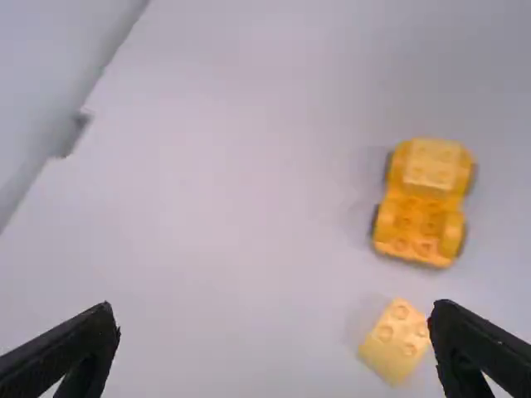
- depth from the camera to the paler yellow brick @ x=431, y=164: 229mm
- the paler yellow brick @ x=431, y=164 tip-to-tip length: 93mm
